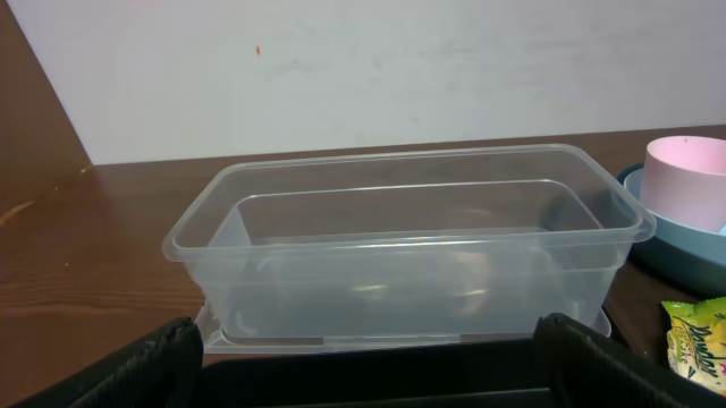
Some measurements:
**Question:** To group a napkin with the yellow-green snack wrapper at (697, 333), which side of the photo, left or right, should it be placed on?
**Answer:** Right.

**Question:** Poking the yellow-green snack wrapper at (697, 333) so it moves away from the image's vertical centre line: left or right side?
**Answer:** Left.

